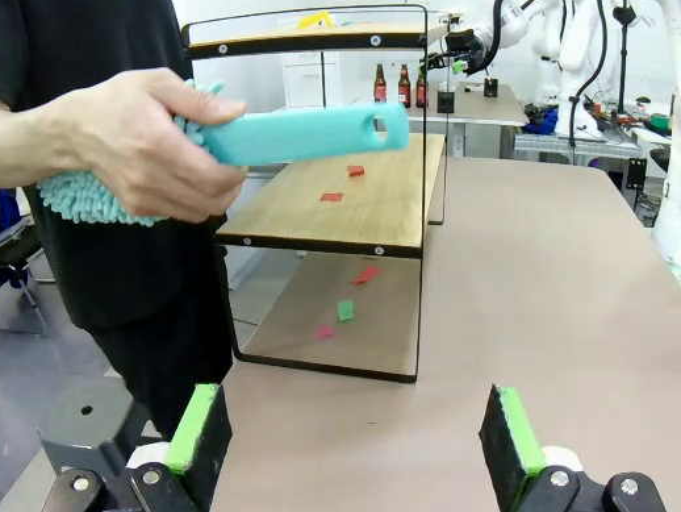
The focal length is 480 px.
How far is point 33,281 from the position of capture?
7.459ft

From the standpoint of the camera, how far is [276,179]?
1.912 feet

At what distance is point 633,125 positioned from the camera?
203.7cm

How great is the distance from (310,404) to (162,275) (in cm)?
27.6

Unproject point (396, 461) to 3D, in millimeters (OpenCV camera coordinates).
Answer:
(49, 183, 398)

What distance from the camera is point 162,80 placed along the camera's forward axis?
26.3 cm

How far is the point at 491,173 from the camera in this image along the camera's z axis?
1.051 meters

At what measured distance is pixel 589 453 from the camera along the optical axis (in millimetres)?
378

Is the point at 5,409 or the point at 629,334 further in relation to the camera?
the point at 5,409

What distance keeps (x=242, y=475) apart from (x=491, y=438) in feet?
1.070

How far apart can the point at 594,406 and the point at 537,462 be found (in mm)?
408

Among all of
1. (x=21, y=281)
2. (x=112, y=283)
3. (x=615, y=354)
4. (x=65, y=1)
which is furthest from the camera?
(x=21, y=281)

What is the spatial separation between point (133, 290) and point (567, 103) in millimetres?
1978

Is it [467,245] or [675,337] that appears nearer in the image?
[675,337]

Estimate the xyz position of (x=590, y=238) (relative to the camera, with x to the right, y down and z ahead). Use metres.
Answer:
(0.433, -0.030, 0.749)

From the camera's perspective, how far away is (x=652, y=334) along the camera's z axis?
1.692ft

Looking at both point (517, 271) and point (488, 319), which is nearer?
point (488, 319)

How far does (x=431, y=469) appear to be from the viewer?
38.8cm

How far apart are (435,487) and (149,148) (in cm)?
34.2

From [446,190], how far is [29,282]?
2.351 meters

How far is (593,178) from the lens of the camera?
39.89 inches

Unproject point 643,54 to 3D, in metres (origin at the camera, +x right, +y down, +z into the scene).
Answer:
(2.329, -1.562, 2.933)

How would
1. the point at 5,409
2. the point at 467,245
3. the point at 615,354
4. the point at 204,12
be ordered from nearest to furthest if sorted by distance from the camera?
1. the point at 615,354
2. the point at 467,245
3. the point at 5,409
4. the point at 204,12
